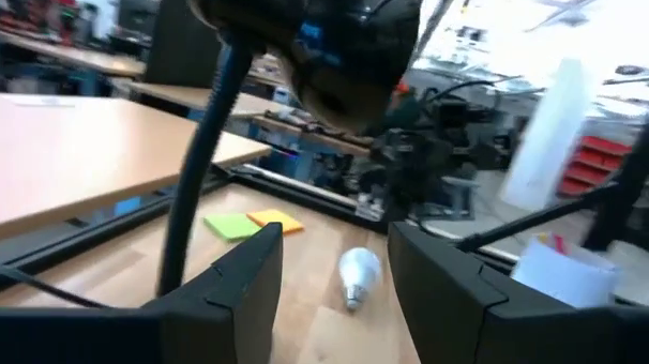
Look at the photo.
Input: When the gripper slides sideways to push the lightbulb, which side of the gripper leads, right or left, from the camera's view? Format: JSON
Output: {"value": "right"}
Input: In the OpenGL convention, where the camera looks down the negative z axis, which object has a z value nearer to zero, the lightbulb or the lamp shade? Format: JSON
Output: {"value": "the lamp shade"}
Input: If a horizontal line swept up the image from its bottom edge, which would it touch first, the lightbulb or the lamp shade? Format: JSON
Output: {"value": "the lightbulb"}
